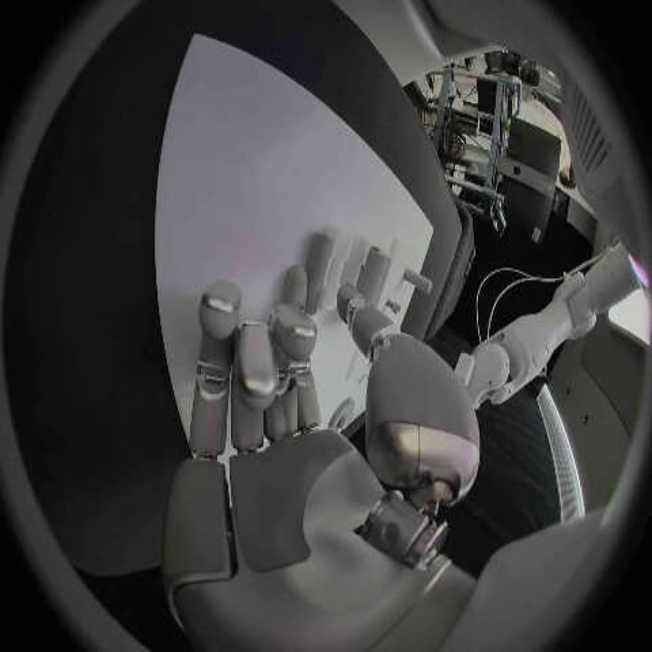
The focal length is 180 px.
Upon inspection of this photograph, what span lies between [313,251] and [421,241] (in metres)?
0.224

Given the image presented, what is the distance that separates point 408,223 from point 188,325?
0.245m

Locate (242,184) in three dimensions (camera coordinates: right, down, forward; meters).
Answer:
(-0.041, -0.060, 0.081)

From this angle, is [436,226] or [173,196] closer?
[173,196]

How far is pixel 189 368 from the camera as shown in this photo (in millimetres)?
101

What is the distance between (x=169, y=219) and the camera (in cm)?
6.4

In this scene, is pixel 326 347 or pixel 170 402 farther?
pixel 326 347

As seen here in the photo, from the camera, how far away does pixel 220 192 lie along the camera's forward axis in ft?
0.248

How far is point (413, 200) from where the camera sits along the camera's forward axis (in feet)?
0.640

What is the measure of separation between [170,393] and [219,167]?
0.387 feet

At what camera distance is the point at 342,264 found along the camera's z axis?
0.476 feet

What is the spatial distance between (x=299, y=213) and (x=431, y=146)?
0.230 m

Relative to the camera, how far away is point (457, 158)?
27.68 inches

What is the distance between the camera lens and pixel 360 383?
31.7cm

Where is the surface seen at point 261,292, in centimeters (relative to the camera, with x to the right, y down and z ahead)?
(-4.0, -1.7, 11.8)

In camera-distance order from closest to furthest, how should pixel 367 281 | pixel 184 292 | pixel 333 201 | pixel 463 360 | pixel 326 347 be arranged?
1. pixel 184 292
2. pixel 333 201
3. pixel 367 281
4. pixel 326 347
5. pixel 463 360

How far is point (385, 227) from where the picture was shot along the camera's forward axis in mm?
176

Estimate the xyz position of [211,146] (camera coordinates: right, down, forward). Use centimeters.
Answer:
(-5.2, -6.8, 6.2)

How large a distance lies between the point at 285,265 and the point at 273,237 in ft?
0.063

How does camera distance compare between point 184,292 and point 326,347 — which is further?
point 326,347

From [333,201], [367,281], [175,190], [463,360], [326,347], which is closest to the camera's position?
[175,190]

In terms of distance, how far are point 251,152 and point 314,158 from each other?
41 millimetres

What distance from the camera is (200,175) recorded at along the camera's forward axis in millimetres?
65
